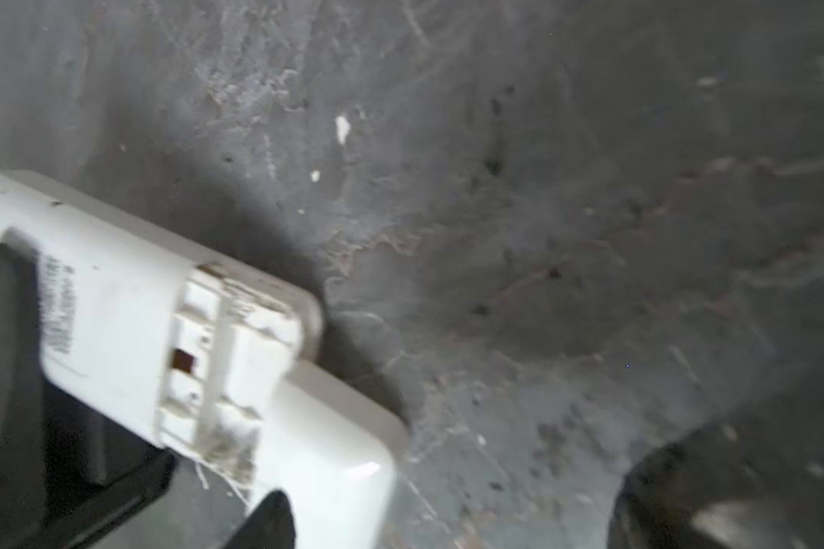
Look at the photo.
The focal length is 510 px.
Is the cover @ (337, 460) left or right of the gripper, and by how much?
The left/right displacement of the cover @ (337, 460) relative to the tool tip is 27 millimeters left.

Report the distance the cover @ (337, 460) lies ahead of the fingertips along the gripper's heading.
To be level with the cover @ (337, 460), the gripper must still advance 25 millimeters.

